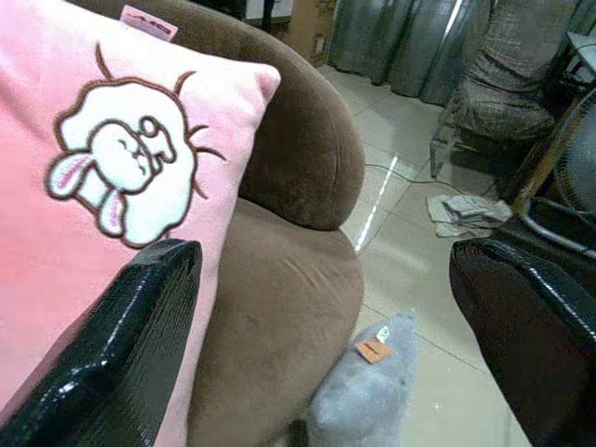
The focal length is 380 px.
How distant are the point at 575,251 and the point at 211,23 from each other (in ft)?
3.28

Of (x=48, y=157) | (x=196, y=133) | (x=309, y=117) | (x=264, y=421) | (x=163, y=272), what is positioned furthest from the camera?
(x=309, y=117)

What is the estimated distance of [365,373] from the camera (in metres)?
0.54

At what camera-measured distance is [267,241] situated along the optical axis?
0.69 m

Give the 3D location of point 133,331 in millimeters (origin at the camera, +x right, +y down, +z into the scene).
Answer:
(-28, 19, 64)

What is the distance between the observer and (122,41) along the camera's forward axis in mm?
304

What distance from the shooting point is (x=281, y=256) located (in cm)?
66.7

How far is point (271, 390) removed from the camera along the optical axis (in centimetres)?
50.0

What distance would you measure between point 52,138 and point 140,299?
249 millimetres

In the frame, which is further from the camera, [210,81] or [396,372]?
[396,372]

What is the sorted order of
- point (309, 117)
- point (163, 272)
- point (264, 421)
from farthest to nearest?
point (309, 117) > point (264, 421) > point (163, 272)

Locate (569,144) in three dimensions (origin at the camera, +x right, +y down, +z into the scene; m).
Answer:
(0.679, -0.186, 0.943)

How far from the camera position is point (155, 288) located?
7.2 cm

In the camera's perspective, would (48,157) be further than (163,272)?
Yes

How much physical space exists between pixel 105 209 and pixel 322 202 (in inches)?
19.67

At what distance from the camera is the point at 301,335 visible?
56.0 cm

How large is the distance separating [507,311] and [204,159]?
28.6 cm

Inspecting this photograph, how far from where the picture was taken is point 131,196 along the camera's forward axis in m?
0.29

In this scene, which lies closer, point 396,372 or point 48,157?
point 48,157

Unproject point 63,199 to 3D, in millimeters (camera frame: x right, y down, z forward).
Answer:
(-161, -14, 261)

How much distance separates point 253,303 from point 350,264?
23.7 centimetres

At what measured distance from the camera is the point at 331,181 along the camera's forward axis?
0.71 meters

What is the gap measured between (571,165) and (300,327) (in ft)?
2.75
